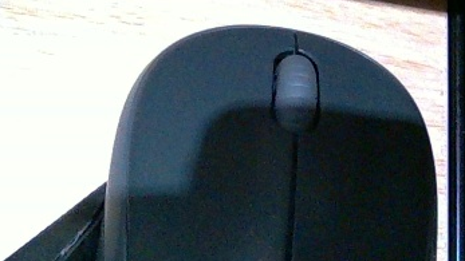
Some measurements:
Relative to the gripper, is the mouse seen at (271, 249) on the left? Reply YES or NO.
YES
